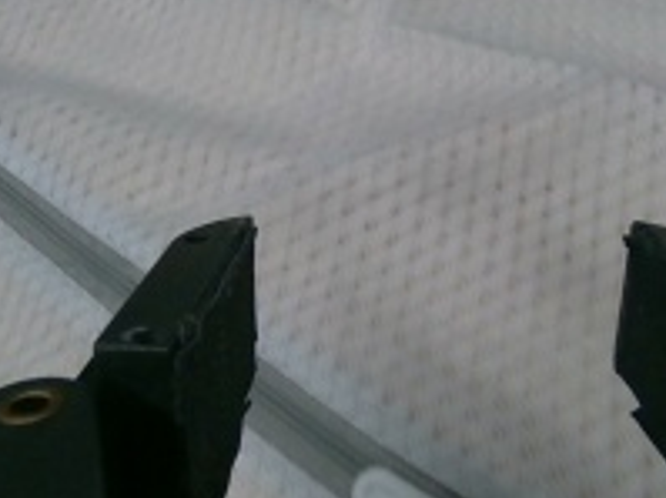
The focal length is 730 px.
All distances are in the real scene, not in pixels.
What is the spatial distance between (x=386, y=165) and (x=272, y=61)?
0.179ft

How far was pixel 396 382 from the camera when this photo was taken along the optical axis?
0.164 meters

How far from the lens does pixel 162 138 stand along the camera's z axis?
0.696 ft

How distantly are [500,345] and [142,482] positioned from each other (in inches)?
4.21

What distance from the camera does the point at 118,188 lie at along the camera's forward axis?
0.205m

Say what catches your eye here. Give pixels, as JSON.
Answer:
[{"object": "mesh", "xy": [530, 68]}]

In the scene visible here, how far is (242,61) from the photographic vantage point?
0.732 ft

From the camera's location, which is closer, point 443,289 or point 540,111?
point 443,289

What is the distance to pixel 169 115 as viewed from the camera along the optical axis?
0.217 metres

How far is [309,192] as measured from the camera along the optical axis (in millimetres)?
194

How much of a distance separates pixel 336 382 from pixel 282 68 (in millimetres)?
101

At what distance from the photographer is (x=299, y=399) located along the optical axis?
16.6cm

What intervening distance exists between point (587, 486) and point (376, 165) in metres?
0.094

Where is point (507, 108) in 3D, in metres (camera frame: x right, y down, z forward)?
(0.048, -0.039, 0.197)

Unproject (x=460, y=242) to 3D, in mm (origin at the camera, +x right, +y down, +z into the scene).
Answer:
(32, -2, 179)

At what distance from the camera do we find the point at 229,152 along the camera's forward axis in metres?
0.206

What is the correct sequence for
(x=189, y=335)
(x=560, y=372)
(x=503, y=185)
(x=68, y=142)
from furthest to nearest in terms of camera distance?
1. (x=68, y=142)
2. (x=503, y=185)
3. (x=560, y=372)
4. (x=189, y=335)

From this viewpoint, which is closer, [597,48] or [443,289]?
[443,289]
